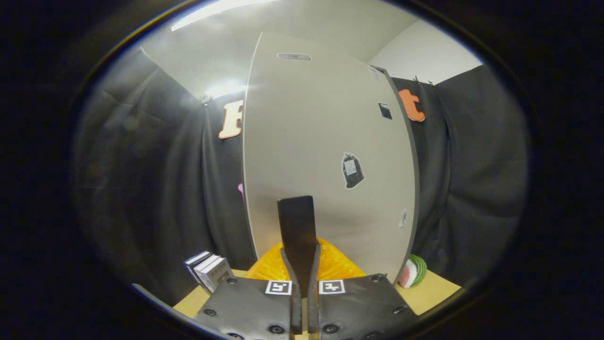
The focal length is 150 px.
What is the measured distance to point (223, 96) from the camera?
75.4 centimetres

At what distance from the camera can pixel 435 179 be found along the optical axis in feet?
2.191

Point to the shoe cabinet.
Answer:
(306, 142)

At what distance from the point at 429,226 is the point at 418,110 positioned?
822 millimetres

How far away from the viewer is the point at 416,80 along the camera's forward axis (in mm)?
649

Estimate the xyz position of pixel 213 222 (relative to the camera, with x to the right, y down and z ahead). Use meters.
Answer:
(-0.505, 0.290, 0.698)

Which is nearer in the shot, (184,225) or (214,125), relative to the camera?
(184,225)

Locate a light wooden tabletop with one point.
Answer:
[431, 293]

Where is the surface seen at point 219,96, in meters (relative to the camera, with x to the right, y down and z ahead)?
(-0.561, -0.590, 0.756)

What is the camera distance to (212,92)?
31.04 inches

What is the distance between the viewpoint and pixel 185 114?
59.7 cm

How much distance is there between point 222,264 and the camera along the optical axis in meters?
0.430

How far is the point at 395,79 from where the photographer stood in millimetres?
691

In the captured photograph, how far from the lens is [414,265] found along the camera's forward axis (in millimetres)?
396

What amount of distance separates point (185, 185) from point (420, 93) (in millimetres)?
1527

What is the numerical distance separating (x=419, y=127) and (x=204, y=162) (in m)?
1.251

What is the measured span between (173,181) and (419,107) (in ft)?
4.712
